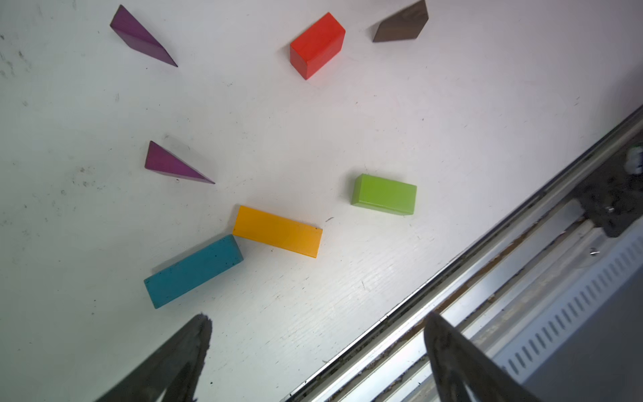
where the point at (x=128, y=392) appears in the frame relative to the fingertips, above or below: below
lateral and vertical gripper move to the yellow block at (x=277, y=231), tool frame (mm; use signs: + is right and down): -42, 47
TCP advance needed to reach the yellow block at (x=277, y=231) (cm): 13.2
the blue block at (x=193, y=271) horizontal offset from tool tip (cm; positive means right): -12.3
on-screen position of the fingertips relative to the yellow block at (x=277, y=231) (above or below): below
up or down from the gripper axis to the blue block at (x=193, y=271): down
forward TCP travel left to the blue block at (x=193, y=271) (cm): 10.7
